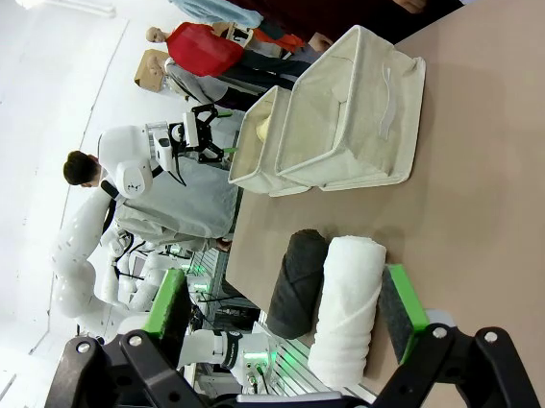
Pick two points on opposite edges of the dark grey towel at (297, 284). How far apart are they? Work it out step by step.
True size ~ 21.2 cm
Edges: (286, 338), (310, 229)
Size in pixels = sqrt((310 - 286)**2 + (338 - 229)**2) = 112 px
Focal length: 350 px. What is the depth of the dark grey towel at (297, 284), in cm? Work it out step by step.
Distance from the camera = focal length * true size / size in pixels = 350 * 21.2 / 112 = 66.2 cm
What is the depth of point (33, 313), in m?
3.906
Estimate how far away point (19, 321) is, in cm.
375.1
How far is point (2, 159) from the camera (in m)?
3.741
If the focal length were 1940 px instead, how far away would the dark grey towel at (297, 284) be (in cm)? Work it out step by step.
Distance from the camera = focal length * true size / size in pixels = 1940 * 21.2 / 112 = 367.2 cm
